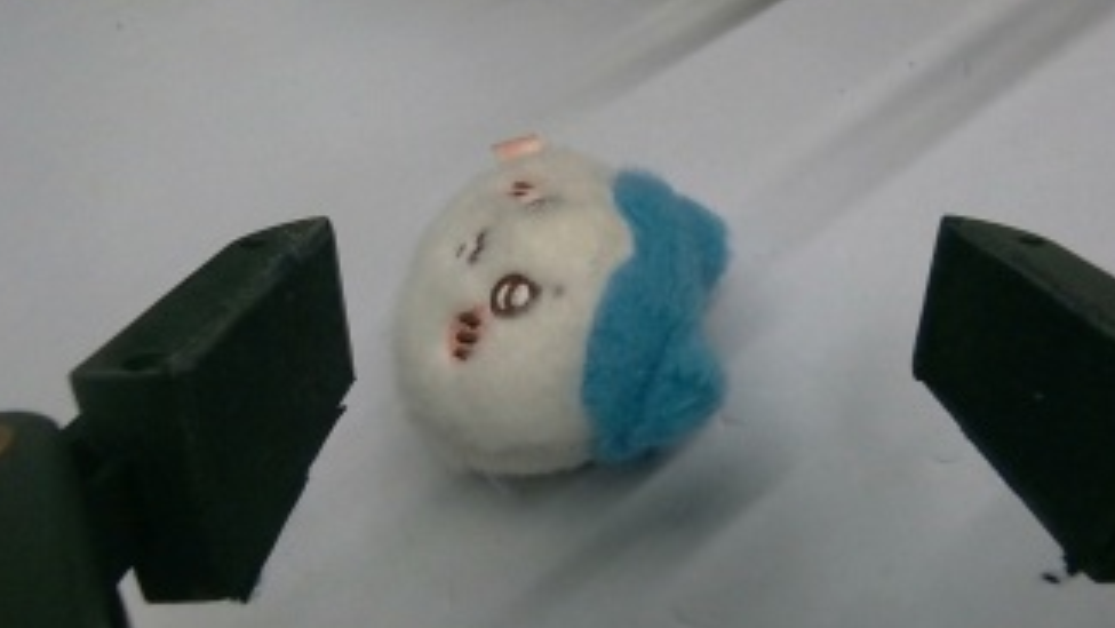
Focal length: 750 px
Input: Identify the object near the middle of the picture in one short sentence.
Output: It is a small round plush toy.
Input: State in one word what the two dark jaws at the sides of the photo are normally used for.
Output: Gripping
Input: Estimate the camera's range to the plush toy at (557,317).
Output: In this image, the depth of the plush toy at (557,317) is roughly 11.5 cm.
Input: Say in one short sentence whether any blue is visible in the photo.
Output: Yes, there is a blue area in the photo.
Input: teleop here, will the plush toy at (557,317) fit between the pads at 10 cm open?
Output: yes
